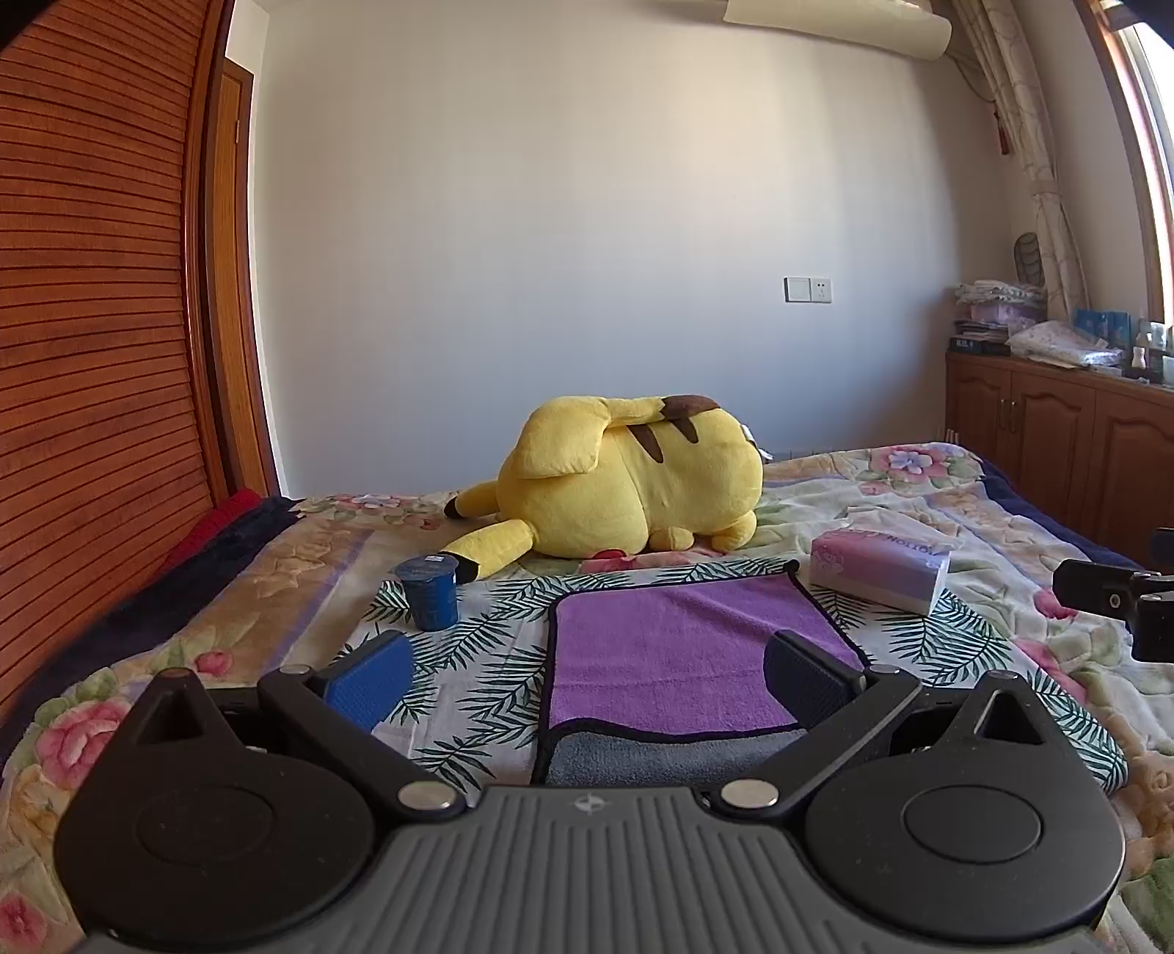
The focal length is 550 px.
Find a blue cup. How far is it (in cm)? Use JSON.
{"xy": [430, 577], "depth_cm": 52.7}
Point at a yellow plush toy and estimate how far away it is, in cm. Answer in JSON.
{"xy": [596, 475], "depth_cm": 72.1}
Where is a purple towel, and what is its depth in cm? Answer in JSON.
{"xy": [666, 660], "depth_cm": 46.8}
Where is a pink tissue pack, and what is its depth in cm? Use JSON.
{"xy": [870, 564], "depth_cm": 52.5}
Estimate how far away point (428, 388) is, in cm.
169.6
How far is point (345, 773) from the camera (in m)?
0.064
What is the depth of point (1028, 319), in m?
1.304
